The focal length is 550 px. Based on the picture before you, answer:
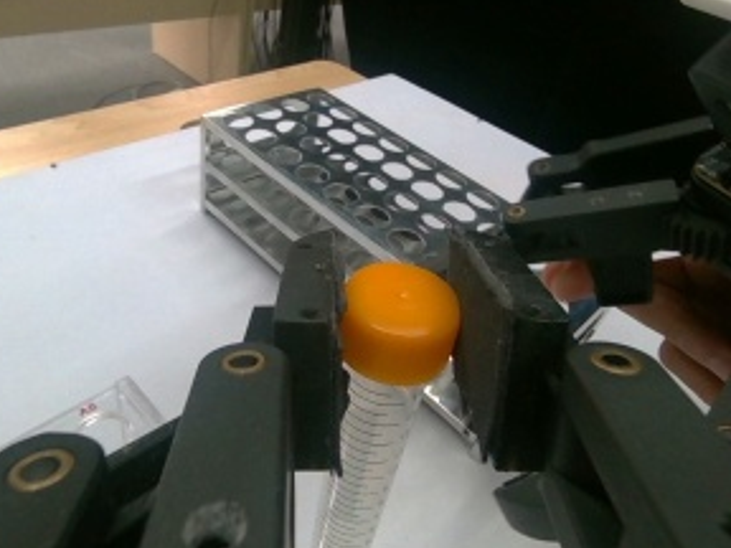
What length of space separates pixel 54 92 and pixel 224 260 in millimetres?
1857

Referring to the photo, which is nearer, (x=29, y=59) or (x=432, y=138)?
(x=432, y=138)

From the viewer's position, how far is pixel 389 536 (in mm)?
237

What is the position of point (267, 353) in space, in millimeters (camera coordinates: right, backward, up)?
(-13, -73, -11)

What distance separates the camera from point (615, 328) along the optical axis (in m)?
0.38

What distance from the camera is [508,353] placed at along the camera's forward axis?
0.257 feet

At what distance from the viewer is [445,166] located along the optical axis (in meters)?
0.34

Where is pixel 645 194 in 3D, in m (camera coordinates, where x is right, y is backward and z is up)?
(0.081, -0.164, 0.023)

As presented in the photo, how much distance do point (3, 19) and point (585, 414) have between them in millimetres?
1642

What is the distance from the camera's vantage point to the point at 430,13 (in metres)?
1.28

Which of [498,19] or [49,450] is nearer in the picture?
[49,450]

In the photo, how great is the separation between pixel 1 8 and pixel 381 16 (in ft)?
3.04

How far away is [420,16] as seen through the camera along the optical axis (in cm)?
130.8

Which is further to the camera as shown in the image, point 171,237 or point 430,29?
point 430,29

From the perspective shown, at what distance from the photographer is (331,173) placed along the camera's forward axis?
12.13 inches

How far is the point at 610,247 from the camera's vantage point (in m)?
0.17

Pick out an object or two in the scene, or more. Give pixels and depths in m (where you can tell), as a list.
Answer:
- clear graduated tube (364, 460)
- smooth orange cap (399, 323): 0.094 m

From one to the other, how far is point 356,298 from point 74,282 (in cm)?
26.5
